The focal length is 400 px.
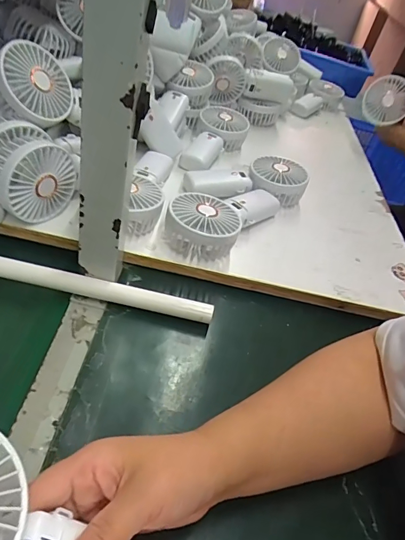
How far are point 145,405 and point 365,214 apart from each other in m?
0.481

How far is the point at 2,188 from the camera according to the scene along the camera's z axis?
1.294ft

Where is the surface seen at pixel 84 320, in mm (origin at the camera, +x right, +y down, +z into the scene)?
(-118, 50, 400)

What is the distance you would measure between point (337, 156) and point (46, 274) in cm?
71.1

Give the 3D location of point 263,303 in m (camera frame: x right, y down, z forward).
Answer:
(0.072, 0.039, 0.473)

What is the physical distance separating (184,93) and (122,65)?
0.400m

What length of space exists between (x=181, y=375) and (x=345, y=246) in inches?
12.53

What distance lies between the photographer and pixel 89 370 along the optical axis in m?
0.355

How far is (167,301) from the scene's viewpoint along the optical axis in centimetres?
41.3

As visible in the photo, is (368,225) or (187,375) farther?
(368,225)

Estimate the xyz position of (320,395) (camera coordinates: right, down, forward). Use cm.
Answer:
(9.1, 9.7, 30.9)

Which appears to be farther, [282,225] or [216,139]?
[216,139]

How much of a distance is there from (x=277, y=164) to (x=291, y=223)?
88 millimetres

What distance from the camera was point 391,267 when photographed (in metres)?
0.545

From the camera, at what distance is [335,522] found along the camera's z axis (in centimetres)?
31.8

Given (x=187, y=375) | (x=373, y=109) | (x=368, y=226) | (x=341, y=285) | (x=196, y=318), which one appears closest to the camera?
(x=187, y=375)

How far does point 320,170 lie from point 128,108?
0.647m

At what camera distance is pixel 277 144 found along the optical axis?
0.843 m

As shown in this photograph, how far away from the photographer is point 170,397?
1.178 feet

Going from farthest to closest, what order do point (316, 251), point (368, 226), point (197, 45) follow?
point (197, 45)
point (368, 226)
point (316, 251)

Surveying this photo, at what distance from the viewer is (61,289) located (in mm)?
408

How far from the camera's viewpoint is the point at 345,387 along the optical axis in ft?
1.035
